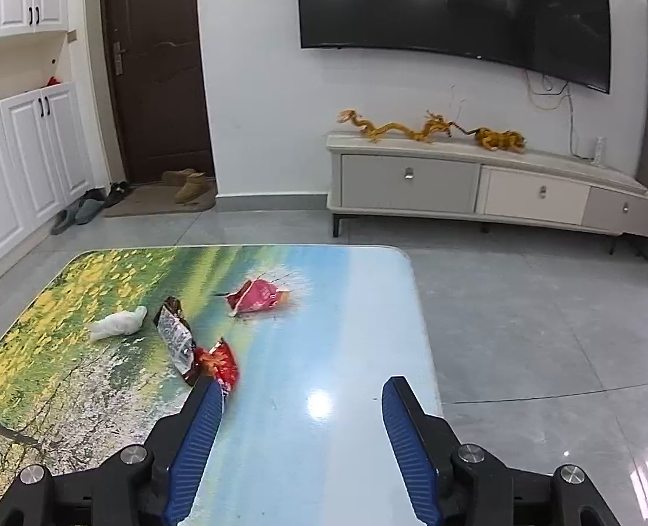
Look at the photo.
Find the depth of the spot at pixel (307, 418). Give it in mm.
Around 291 millimetres.
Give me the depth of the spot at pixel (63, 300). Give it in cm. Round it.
The spot at pixel (63, 300) sits about 44 centimetres away.
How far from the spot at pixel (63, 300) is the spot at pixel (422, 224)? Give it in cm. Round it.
It comes to 154 centimetres.
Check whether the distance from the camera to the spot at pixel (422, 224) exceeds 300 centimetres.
No
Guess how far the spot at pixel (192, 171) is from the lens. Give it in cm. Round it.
It's roughly 230 centimetres from the lens.
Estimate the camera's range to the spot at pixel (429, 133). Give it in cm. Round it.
About 147 centimetres.
